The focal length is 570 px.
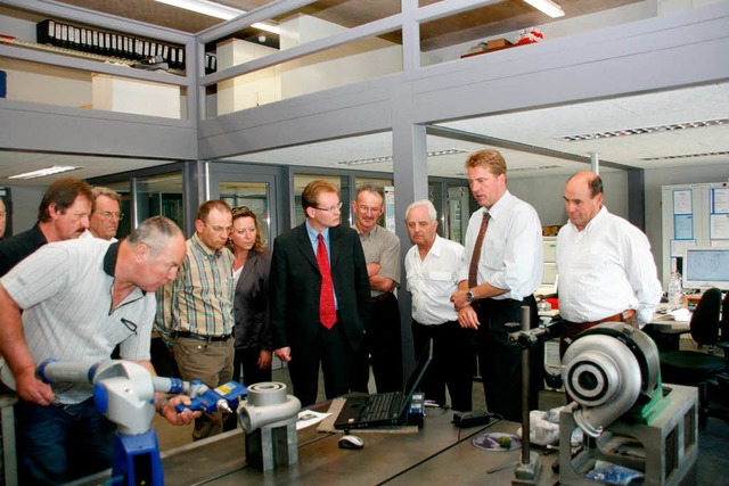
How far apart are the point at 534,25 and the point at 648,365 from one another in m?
5.60

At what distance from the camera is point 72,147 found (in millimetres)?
3746

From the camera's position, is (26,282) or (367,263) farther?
(367,263)

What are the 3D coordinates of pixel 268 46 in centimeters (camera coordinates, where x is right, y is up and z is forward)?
(-101, 207, 602)

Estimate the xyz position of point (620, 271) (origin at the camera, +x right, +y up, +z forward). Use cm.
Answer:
(124, -14, 277)

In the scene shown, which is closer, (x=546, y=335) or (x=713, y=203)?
(x=546, y=335)

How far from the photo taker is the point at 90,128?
3.82 metres

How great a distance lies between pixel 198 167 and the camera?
4.50 metres

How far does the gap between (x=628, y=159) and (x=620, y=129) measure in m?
2.07

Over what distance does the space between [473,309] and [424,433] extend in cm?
102

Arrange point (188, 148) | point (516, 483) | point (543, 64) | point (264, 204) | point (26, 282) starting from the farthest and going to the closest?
point (264, 204) > point (188, 148) > point (543, 64) > point (26, 282) > point (516, 483)

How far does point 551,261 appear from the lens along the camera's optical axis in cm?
565

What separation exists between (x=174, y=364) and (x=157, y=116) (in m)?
1.88

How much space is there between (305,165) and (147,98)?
1.59 meters

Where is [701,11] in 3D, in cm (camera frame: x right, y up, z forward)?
(134, 92, 229)

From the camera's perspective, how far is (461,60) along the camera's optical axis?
297cm

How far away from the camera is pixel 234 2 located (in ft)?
18.7

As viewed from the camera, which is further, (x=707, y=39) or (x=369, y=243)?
(x=369, y=243)

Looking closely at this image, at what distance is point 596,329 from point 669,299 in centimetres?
399

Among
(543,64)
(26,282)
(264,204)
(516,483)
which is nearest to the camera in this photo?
(516,483)

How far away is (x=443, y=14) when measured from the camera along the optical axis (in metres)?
3.02

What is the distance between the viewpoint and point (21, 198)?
6.72 meters

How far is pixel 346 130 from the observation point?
11.3ft
